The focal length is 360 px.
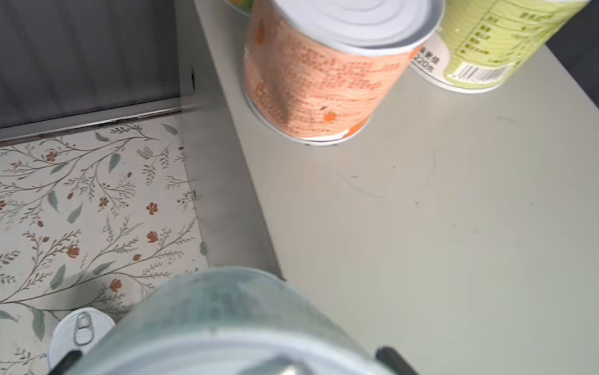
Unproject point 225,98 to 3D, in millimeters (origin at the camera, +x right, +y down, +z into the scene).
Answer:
(-40, -44, 187)

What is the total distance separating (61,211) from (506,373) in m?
0.51

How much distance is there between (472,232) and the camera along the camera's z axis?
19.2cm

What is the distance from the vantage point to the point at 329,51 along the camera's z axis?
0.14m

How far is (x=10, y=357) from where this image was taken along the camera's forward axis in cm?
38.8

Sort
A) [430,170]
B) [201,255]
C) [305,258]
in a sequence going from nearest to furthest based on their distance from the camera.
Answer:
[305,258] < [430,170] < [201,255]

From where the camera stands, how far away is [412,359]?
161 millimetres

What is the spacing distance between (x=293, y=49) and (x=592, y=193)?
17.5cm

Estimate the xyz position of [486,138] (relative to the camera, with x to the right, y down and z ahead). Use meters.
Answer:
(0.097, -0.025, 0.218)

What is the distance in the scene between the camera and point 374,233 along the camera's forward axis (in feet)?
0.59

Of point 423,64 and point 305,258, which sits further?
point 423,64

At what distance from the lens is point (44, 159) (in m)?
0.48

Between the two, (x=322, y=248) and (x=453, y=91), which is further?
(x=453, y=91)

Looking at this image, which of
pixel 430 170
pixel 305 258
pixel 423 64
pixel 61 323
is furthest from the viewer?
pixel 61 323

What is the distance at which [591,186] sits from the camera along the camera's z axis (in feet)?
0.72

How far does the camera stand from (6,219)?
0.44 m

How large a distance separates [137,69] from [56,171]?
18.9 centimetres

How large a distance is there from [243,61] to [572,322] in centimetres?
18.9

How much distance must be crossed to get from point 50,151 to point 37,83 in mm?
96

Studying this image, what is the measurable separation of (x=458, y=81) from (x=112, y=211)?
45.0 centimetres

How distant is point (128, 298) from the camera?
44.9cm

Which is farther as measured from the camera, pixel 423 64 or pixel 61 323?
pixel 61 323

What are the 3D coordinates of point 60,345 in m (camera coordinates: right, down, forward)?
(-0.257, 0.160, 0.359)
